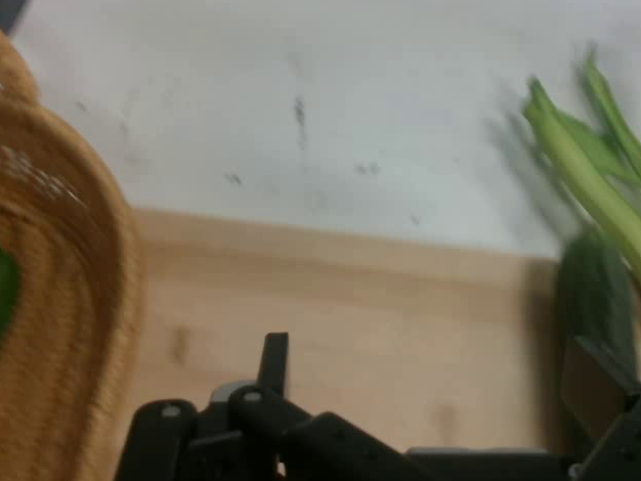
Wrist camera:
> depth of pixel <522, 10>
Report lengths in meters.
0.432 meters
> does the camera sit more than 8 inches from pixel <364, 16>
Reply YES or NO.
YES
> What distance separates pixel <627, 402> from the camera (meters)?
0.134 meters
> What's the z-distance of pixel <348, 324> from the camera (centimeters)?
35.1 centimeters
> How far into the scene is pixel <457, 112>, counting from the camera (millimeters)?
404 millimeters
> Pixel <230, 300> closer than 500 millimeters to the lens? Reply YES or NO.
YES
